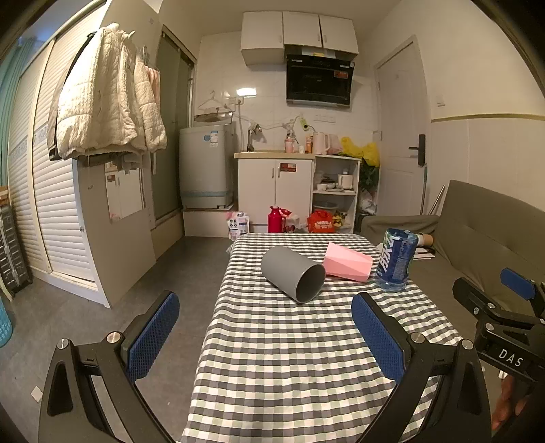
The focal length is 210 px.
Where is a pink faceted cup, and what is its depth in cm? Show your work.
Pixel: (347, 262)
Edges: (343, 278), (352, 249)
Span in pixels = sqrt((352 - 343)^2 + (278 - 249)^2) = 30 px
Real span: about 5.8 cm
Distance = focal length * real span / span in pixels = 210 * 5.8 / 30 = 40.6 cm
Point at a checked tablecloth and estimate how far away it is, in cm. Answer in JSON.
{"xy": [290, 358], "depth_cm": 22.4}
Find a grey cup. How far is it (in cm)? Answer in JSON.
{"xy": [293, 273], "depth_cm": 31.6}
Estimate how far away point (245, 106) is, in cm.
205.3
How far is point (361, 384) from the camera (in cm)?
17.4
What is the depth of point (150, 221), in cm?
145.0
